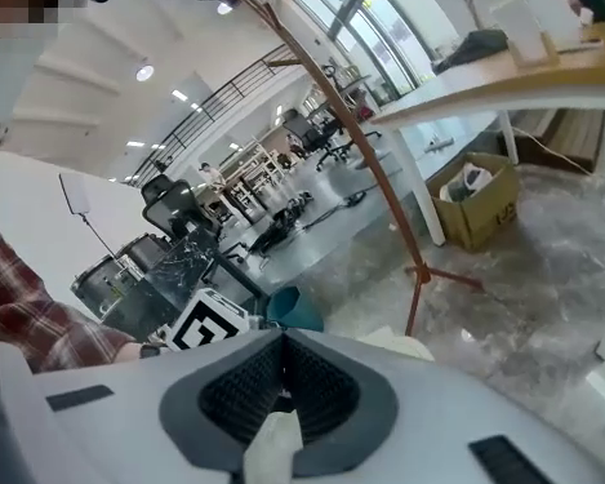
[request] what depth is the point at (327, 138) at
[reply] 9.8 ft
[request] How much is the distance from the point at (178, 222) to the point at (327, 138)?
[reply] 8.4 ft
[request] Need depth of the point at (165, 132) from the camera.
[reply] 16.5 ft
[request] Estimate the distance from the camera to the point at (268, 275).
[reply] 4.5 ft
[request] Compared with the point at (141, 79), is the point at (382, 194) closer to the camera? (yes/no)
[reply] Yes
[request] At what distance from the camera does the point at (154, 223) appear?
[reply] 5.1 ft
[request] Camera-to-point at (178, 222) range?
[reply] 5.5 ft
